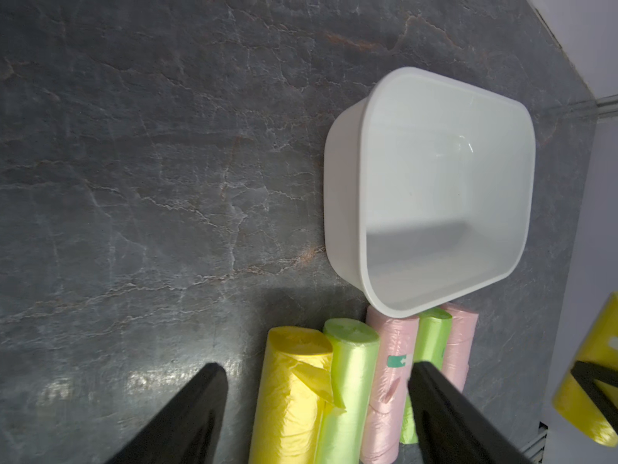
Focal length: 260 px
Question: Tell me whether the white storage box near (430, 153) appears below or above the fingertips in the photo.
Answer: The white storage box near (430, 153) appears above the fingertips in the photo.

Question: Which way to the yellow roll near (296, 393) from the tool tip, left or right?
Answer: Looks like left.

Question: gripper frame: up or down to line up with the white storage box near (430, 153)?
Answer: Move the gripper up.

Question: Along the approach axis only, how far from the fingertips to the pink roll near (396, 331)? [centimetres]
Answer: Around 10.7 cm to go.

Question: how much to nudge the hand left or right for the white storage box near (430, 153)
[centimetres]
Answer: Looks like 12.9 cm right.

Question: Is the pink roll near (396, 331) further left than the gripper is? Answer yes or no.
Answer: No.

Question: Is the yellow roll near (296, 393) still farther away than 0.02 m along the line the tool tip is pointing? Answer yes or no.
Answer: Yes.

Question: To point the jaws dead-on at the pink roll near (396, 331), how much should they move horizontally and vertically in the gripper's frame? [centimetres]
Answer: Go 7.5 cm right and 9.3 cm down.

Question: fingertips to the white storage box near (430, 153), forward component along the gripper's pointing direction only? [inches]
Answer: 9.0 in more.

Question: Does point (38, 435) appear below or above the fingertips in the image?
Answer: In the image, point (38, 435) is below the fingertips.

